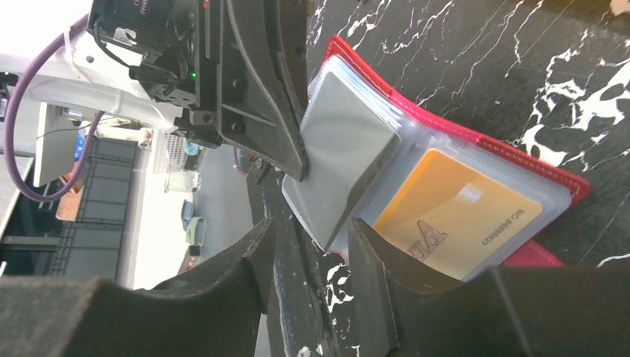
<question>From this vantage point, how far off is the surface at [345, 336]?
A. 30.5 centimetres
B. 15.7 centimetres
C. 8.1 centimetres</question>
<answer>A. 30.5 centimetres</answer>
<question>What's farther from the viewpoint: the surface at [313, 24] or the surface at [110, 69]?
A. the surface at [110, 69]
B. the surface at [313, 24]</question>
<answer>B. the surface at [313, 24]</answer>
<question>Along the viewing direction, how far away is the surface at [485, 53]?
A. 21.9 centimetres
B. 10.6 centimetres</question>
<answer>A. 21.9 centimetres</answer>
<question>Give me the range from the camera to the surface at [327, 66].
A. 15.6 centimetres
B. 10.4 centimetres
C. 35.1 centimetres
D. 23.4 centimetres</question>
<answer>A. 15.6 centimetres</answer>
